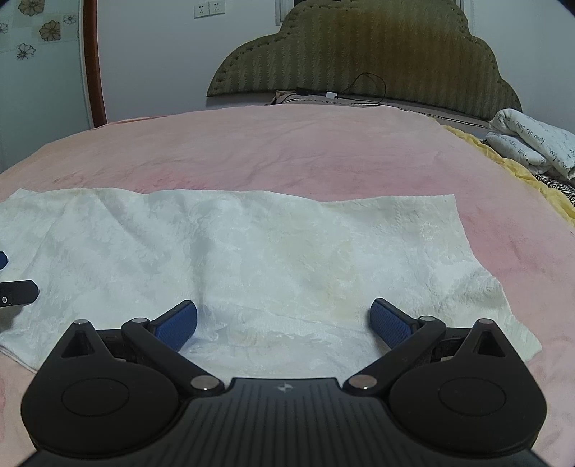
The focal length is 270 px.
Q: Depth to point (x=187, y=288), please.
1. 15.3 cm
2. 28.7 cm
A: 1
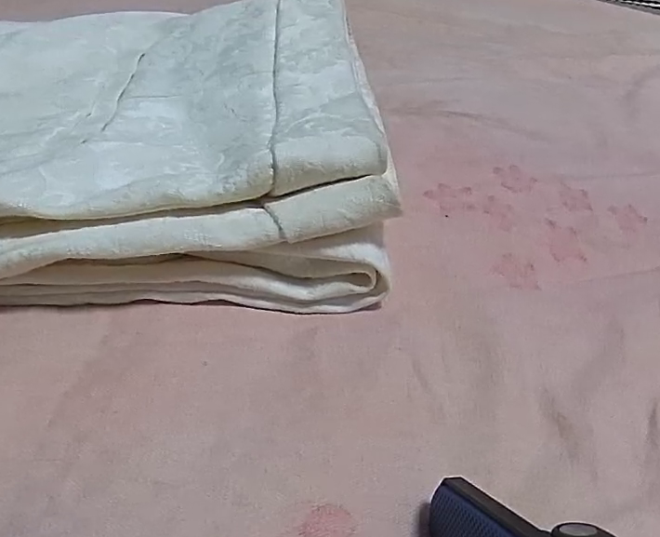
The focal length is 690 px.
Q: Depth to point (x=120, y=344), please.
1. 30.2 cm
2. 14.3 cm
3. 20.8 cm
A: 3
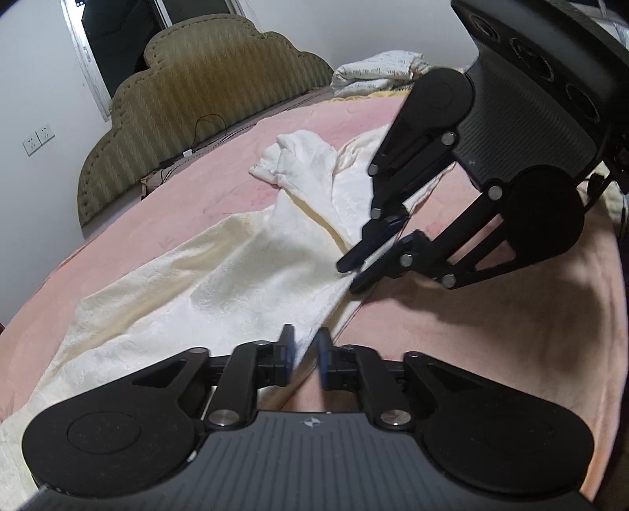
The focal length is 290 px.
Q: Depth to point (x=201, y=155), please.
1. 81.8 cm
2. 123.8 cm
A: 2
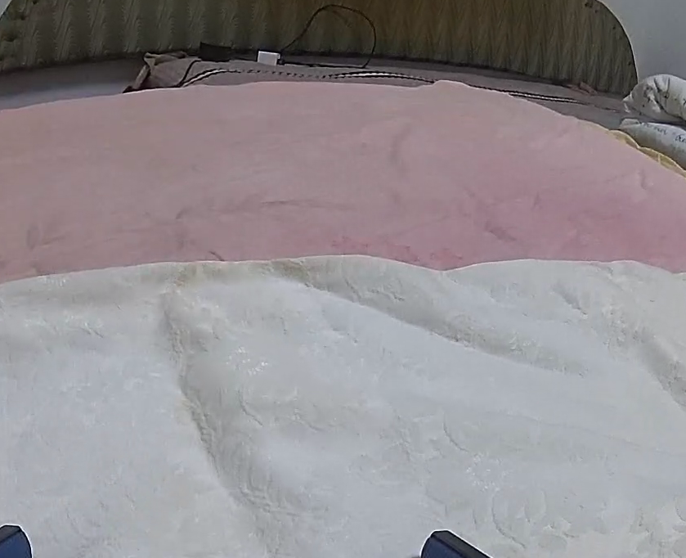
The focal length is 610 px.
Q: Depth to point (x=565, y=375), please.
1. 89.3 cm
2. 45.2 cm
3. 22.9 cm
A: 3
